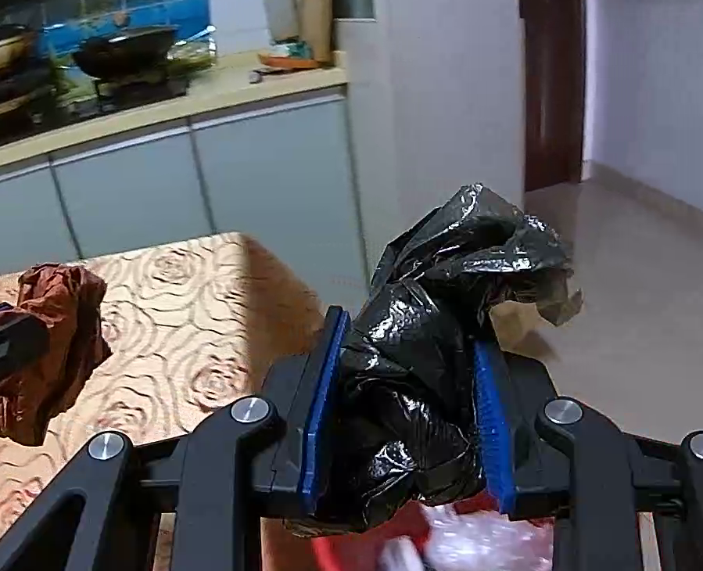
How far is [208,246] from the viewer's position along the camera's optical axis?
590 millimetres

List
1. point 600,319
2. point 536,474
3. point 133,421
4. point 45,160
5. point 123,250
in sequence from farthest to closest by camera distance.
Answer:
1. point 600,319
2. point 123,250
3. point 45,160
4. point 133,421
5. point 536,474

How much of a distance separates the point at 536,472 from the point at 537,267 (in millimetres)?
45

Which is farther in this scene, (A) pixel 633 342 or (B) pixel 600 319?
(B) pixel 600 319

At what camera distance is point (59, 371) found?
17.7cm

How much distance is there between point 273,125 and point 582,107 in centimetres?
167.0

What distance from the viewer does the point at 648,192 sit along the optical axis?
1.863 m

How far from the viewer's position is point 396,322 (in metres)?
0.103

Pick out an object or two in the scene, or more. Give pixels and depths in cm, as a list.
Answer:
- beige countertop [224,98]: 101.4 cm
- dark wok [127,51]: 101.6 cm

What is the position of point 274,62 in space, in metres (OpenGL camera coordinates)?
(-0.203, 0.542, -1.091)

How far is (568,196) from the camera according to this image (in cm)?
206.3

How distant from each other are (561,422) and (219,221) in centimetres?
115.4

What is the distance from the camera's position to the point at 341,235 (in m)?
1.285

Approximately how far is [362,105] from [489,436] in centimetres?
102.7

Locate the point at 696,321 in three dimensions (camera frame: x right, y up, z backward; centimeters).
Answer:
(106.1, -16.0, -122.6)

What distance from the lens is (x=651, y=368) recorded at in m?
1.133

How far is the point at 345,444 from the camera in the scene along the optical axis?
10.0 cm

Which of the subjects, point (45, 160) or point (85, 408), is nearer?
point (85, 408)
